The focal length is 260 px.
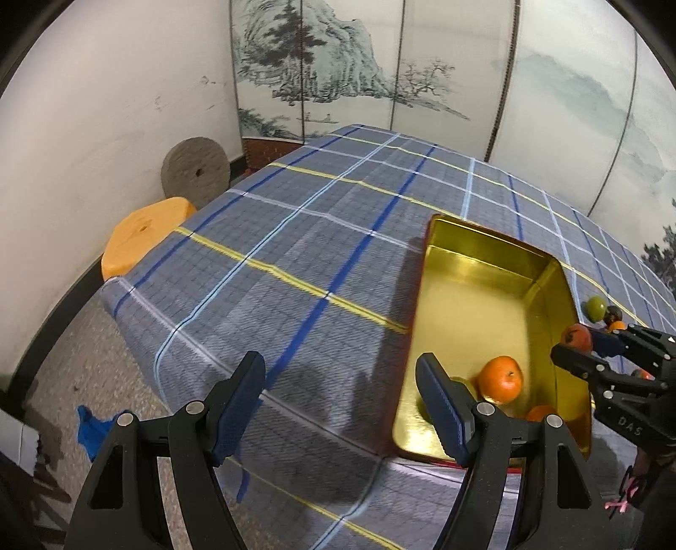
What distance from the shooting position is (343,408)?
17.6 centimetres

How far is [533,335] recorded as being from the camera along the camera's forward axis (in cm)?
21.7

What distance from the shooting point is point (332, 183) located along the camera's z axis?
0.386 m

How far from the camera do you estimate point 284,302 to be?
0.237m

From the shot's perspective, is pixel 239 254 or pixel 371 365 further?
pixel 239 254

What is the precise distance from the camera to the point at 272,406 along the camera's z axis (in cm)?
17.4

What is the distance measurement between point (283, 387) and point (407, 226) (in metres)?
0.244

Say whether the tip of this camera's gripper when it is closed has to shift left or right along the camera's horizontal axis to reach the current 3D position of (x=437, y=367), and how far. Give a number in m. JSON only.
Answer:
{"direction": "right", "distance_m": 0.040}

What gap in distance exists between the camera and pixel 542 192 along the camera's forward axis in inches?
18.60

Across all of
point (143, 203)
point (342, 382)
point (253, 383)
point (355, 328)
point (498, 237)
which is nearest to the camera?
point (253, 383)

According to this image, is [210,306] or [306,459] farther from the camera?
[210,306]

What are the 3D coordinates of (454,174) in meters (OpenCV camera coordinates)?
(0.232, -0.223, 0.448)

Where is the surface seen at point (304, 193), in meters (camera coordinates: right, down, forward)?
(-0.050, -0.137, 0.364)

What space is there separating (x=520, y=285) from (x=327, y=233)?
0.246m

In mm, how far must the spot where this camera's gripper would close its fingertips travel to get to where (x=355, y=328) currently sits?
92

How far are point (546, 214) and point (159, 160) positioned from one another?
165.2 centimetres

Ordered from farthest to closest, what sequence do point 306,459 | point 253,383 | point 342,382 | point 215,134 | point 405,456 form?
point 215,134
point 342,382
point 306,459
point 405,456
point 253,383

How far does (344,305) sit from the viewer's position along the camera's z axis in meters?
0.237

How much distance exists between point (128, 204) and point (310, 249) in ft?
4.453

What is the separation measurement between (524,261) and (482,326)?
112 millimetres

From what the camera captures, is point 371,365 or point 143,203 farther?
point 143,203

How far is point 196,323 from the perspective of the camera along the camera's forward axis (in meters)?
0.216

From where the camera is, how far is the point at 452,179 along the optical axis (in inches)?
16.96

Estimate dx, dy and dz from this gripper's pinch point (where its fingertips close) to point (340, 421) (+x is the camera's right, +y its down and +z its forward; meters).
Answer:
(0.001, 0.063, 0.039)

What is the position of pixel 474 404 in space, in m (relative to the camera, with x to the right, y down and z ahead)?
(0.047, 0.040, 0.074)

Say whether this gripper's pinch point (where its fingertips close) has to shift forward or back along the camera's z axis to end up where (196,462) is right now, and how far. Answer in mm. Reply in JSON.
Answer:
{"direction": "back", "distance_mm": 82}

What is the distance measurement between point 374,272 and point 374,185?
0.624 ft
